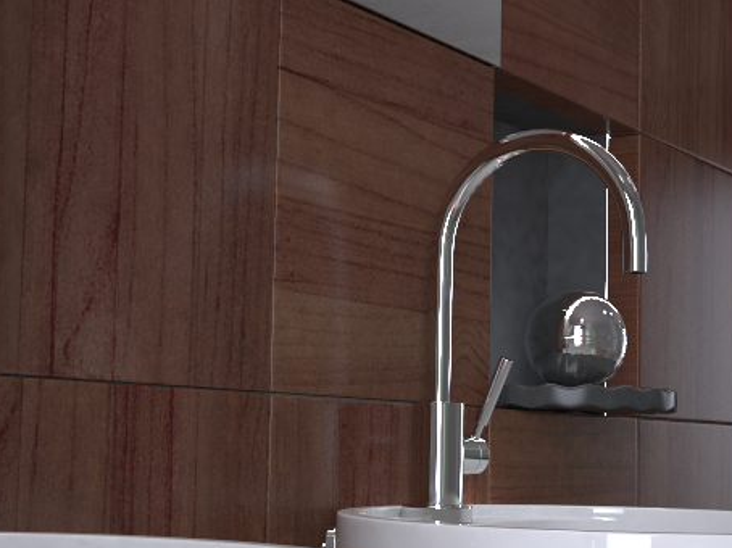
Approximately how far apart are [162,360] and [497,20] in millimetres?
546

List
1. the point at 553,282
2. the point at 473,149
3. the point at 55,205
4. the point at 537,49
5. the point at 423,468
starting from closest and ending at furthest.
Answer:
the point at 55,205 < the point at 423,468 < the point at 473,149 < the point at 537,49 < the point at 553,282

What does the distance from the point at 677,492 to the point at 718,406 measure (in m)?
0.16

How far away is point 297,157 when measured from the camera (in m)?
1.10

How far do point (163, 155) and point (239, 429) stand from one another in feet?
0.67

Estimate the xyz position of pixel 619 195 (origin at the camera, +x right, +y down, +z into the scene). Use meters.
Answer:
(0.19, -0.06, 1.07)

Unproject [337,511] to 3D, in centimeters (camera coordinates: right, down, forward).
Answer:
(-2, 18, 105)

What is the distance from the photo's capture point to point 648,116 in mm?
1622

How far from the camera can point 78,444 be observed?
90 centimetres

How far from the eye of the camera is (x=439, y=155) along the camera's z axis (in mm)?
1259

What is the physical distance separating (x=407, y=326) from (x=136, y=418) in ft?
1.07

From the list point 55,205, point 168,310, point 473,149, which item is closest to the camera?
point 55,205

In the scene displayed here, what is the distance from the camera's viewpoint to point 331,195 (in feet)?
3.70

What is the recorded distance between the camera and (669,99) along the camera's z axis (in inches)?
65.9

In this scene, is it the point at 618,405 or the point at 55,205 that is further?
the point at 618,405

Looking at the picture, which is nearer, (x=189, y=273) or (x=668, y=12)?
(x=189, y=273)

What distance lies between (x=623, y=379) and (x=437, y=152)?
45 centimetres

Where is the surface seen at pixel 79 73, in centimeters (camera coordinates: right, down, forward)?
(-18, -13, 92)

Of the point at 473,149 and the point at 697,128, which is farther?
the point at 697,128

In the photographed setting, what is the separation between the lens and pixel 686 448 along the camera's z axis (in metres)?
1.66

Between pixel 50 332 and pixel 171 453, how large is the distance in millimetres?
133

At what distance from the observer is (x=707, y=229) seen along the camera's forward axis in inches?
68.7

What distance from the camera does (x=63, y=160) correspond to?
904mm
